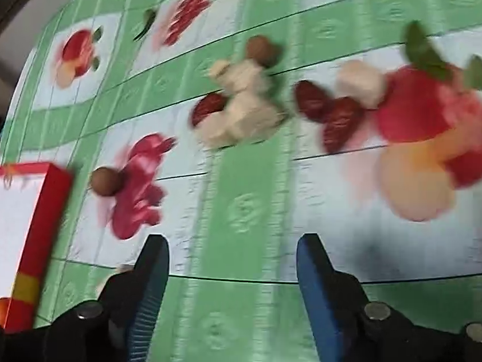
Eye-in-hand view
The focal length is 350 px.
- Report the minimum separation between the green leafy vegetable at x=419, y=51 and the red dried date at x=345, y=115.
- Approx. 4.1 centimetres
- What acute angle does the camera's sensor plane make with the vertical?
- Approx. 49°
